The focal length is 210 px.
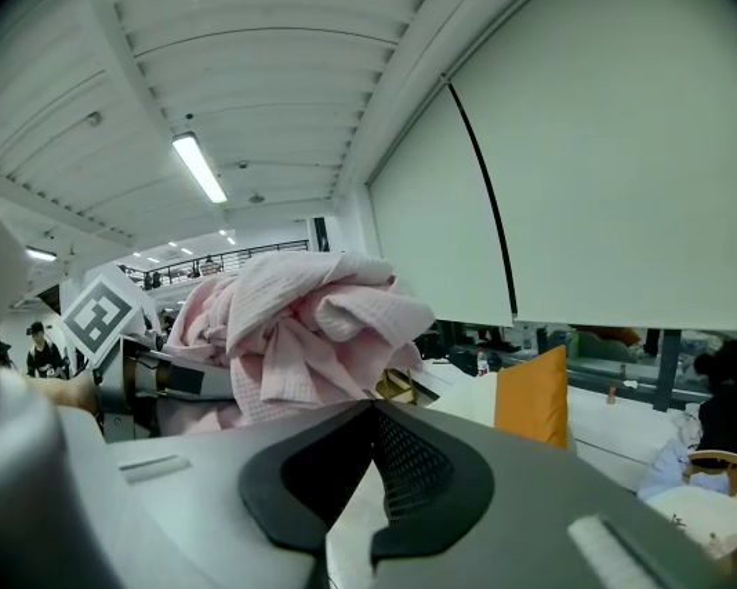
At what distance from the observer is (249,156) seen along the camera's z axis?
2.018 meters

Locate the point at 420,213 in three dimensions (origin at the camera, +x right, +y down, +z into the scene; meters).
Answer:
(0.464, -0.745, 1.811)

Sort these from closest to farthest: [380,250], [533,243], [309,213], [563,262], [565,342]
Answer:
1. [563,262]
2. [533,243]
3. [565,342]
4. [380,250]
5. [309,213]

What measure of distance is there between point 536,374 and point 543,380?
1.93 inches

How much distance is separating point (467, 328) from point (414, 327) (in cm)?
206.9

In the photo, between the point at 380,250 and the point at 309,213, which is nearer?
the point at 380,250

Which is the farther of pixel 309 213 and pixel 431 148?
pixel 309 213

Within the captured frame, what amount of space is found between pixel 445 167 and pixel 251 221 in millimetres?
3202

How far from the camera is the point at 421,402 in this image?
184.3 centimetres

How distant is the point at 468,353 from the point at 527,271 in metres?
0.887

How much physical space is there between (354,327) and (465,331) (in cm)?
209.8

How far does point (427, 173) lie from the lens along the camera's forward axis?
1596mm

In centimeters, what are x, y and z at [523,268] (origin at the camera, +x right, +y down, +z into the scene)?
(86.6, -15.8, 100.3)

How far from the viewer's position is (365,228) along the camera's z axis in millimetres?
2735

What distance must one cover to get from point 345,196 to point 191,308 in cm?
330.0

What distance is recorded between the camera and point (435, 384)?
1.735 meters

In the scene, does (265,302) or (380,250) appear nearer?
(265,302)

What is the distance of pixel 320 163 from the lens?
2537mm

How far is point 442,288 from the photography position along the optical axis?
1.725 meters

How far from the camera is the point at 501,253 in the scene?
3.672ft

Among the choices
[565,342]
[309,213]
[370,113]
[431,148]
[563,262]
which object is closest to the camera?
[563,262]

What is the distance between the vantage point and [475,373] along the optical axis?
53.28 inches

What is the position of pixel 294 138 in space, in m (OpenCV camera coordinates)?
(-0.815, -1.718, 1.962)
